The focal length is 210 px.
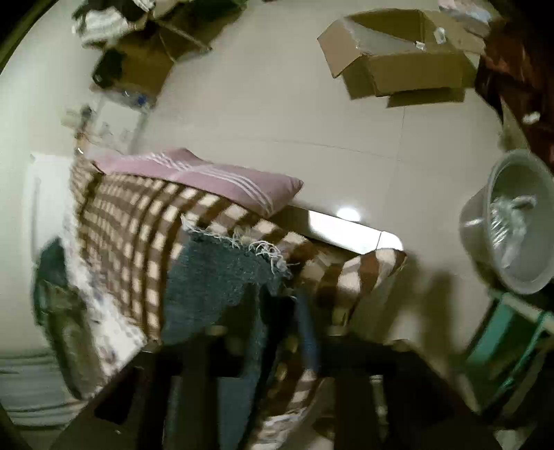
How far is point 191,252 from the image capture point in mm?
143

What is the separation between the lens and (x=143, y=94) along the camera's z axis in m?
1.066

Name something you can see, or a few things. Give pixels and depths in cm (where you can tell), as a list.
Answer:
- pink striped pillow (207, 176)
- open cardboard box (401, 58)
- brown-and-cream checked blanket (138, 221)
- pant leg (215, 277): 13.7 cm
- grey basin (512, 221)
- frayed hem (262, 249)

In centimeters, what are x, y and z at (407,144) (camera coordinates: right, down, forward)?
(33.6, -23.3, 43.6)

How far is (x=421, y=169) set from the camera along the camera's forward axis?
1.371ft

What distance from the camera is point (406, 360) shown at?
0.180 ft

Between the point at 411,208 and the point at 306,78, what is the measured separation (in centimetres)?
56.3

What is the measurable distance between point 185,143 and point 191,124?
10.3 centimetres

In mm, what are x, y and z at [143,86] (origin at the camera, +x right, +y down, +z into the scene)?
(-956, -1072, 1030)

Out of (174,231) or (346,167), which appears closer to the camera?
(174,231)

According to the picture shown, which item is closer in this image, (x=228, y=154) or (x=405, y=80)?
(x=405, y=80)

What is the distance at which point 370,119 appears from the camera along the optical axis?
48.6 cm

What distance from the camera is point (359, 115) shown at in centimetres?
50.3

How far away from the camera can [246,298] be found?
3.71 inches

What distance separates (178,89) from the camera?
1.026 metres

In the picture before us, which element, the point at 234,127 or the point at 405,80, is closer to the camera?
the point at 405,80

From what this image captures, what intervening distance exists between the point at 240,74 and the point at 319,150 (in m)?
0.610

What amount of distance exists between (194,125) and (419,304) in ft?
3.679
